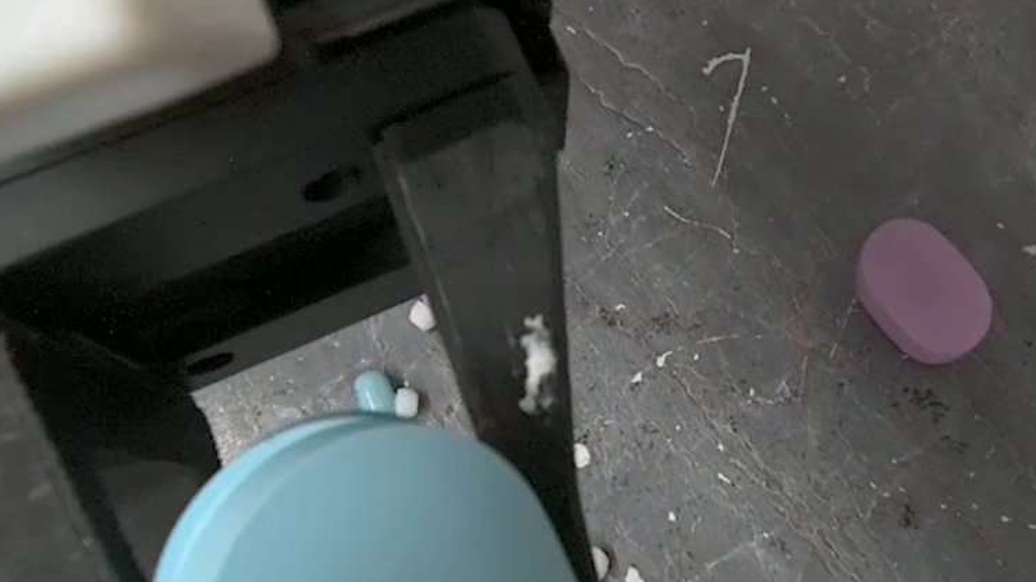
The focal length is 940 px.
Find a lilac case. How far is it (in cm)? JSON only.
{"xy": [919, 293], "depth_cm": 38.2}
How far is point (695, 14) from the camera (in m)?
0.451
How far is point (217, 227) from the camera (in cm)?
11.4
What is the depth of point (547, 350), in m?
0.111
